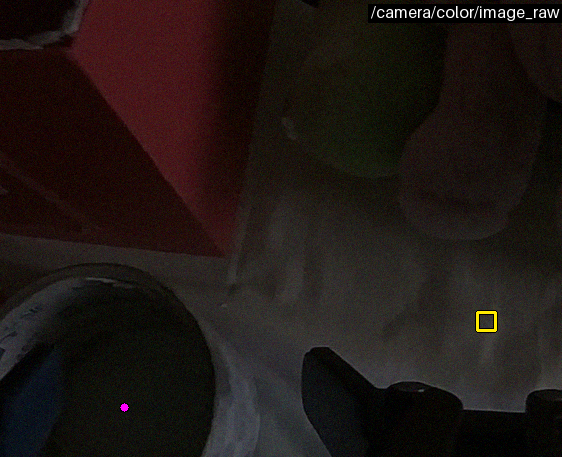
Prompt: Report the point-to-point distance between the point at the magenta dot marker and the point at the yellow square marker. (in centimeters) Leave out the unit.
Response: 13.5

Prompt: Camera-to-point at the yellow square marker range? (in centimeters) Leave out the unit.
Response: 22.1

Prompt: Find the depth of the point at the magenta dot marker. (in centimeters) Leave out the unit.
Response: 22.6

